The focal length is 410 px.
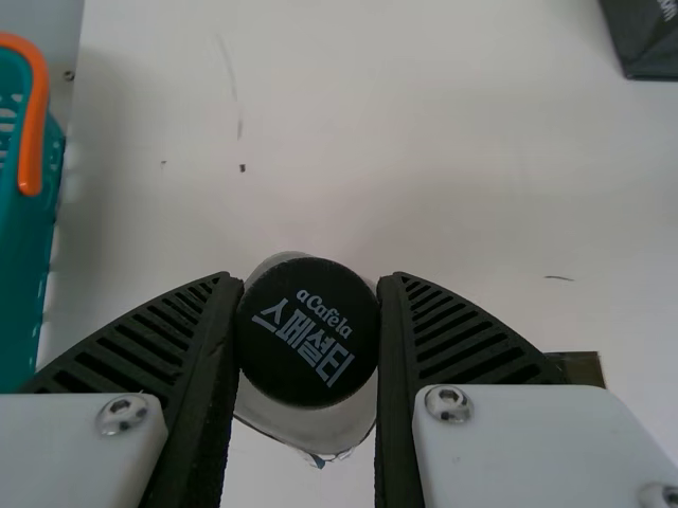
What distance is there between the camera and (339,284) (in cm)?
11.0

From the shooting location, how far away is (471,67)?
1.210ft

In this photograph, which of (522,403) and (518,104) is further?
(518,104)

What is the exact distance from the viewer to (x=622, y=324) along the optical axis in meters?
0.312

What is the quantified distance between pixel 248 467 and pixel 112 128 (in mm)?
259

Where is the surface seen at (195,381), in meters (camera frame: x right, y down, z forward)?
(-0.029, 0.027, 0.082)

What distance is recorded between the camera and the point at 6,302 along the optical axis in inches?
8.67

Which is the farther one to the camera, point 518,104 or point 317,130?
point 518,104

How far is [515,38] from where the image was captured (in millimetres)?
386

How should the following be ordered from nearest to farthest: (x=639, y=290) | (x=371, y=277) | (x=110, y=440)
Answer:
(x=110, y=440) → (x=371, y=277) → (x=639, y=290)

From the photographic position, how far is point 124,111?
314 millimetres

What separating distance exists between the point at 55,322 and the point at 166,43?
0.232 m

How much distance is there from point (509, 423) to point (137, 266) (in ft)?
0.893

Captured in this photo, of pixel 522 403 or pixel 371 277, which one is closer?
pixel 522 403

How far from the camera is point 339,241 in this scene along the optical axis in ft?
0.997

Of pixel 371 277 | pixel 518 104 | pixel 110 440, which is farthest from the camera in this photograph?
pixel 518 104

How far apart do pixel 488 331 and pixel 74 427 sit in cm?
8.1

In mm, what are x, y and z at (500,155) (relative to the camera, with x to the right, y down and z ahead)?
(135, -78, 345)

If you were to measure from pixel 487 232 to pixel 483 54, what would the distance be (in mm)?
174

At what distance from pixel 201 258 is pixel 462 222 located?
0.196 meters

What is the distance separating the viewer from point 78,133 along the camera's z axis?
0.999 ft

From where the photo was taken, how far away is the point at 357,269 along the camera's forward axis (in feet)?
0.982

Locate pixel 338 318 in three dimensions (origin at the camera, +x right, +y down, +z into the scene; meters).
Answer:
(0.000, 0.018, 0.107)
